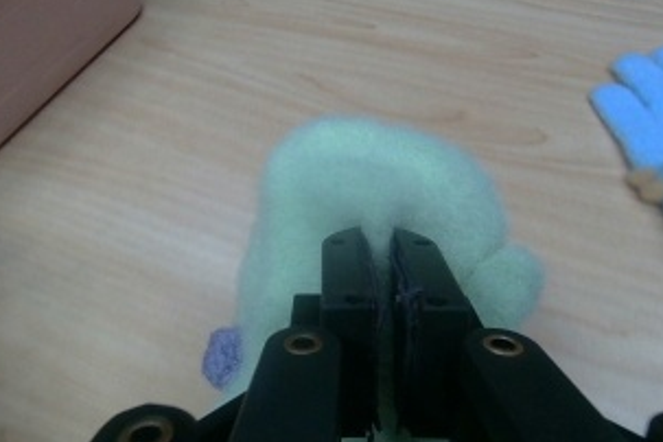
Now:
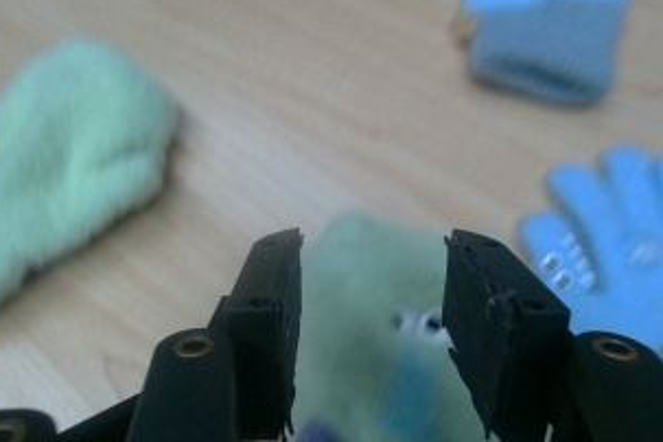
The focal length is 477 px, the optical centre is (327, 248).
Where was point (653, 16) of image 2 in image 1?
out of view
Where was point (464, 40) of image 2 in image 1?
[647, 198]
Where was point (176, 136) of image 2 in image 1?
hidden
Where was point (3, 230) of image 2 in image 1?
out of view
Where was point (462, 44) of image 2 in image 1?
[646, 203]
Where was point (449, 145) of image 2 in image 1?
out of view
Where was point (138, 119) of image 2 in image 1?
hidden
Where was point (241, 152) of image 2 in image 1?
hidden
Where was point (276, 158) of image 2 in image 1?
hidden
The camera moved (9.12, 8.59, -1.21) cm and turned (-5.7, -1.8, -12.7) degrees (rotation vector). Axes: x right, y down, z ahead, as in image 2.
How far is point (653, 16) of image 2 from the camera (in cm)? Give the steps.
Match in image 1: out of view, so can't triangulate
Depth ≈ 22.8 cm
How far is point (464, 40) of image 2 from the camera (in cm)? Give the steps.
Match in image 1: (647, 198)
Lens distortion: small
Corrected for the turn = (647, 198) rotated by (5.7, 1.8, 12.7) degrees = (680, 224)
Parallax in x = 680 - 464 = 216 px
Pixels from centre = 680 - 327 = 353 px
Depth = (focal length × move right - pixels from centre × move ahead) / parallax = (477 × 9.12 - 353 × (-1.21)) / 216 = (4350.24 - (-427.13)) / 216 = 4777.37 / 216 = 22.1 cm
